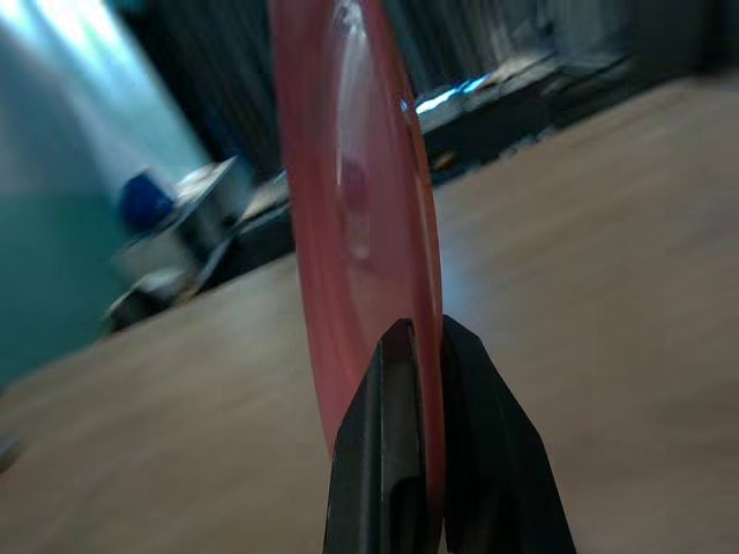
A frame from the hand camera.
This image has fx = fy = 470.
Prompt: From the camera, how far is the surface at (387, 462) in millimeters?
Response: Maybe 65 mm.

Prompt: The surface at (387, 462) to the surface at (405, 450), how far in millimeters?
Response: ~3 mm

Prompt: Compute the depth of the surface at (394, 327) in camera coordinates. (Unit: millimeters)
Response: Roughly 90 mm.

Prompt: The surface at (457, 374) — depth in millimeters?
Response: 79 mm from the camera.

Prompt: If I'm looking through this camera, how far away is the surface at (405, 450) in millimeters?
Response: Looks like 66 mm.

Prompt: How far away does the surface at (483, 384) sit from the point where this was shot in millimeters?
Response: Close to 76 mm.

